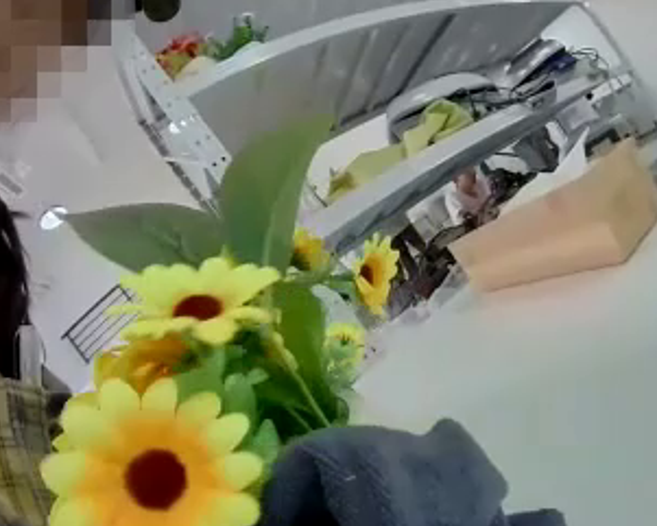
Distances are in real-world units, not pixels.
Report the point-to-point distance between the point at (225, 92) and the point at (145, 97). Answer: 0.584m.
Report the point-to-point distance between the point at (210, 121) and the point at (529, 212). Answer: 0.820m.
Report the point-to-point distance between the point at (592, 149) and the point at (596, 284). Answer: 1.642m.
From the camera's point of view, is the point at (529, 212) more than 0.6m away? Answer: No.
